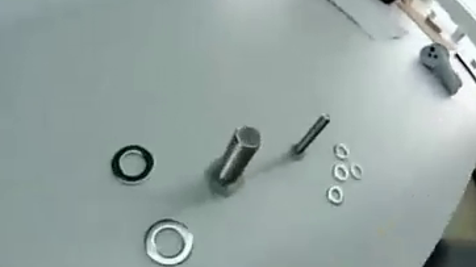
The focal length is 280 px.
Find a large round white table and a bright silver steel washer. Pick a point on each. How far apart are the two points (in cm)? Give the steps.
Large round white table: at (51, 54), depth ≈ 29.7 cm
Bright silver steel washer: at (168, 241), depth ≈ 21.9 cm
Difference in the image plane ≈ 25.6 cm
Depth difference = 29.7 - 21.9 = 7.8 cm
Distance = √(difference in the image plane² + depth difference²) = √(25.6² + 7.8²) = 26.8 cm
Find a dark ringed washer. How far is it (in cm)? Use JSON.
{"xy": [133, 163], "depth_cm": 24.6}
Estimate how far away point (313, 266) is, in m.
0.226
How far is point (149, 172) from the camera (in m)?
0.244
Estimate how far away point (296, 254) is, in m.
0.229
